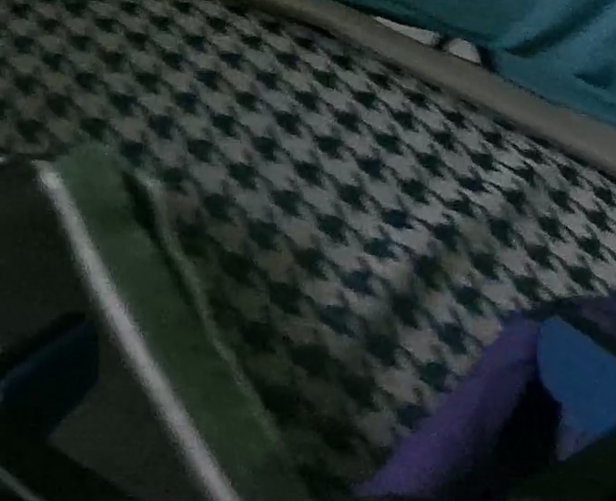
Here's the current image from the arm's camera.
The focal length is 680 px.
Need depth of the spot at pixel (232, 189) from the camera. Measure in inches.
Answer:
It's 12 in away.
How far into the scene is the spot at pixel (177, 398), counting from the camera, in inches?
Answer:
It's about 8 in away.
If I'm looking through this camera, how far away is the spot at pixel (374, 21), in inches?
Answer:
Looks like 15 in.
